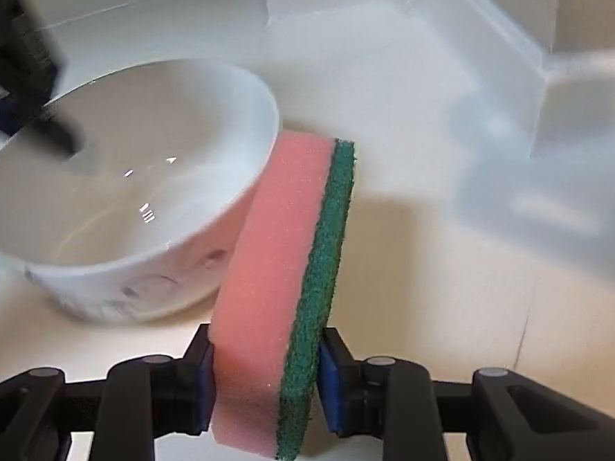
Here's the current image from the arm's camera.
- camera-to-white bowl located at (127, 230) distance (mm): 286
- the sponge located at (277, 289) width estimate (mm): 29
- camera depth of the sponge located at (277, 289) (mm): 136
